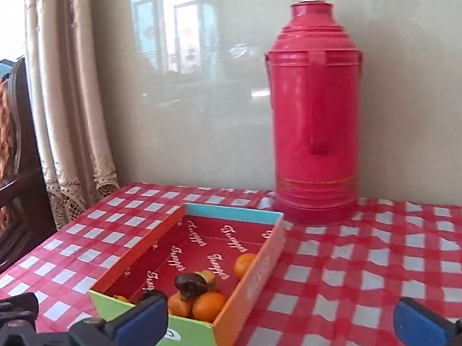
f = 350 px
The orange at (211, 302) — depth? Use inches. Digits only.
14.1
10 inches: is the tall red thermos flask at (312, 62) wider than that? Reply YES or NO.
NO
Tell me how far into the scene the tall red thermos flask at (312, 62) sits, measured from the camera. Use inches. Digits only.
17.0
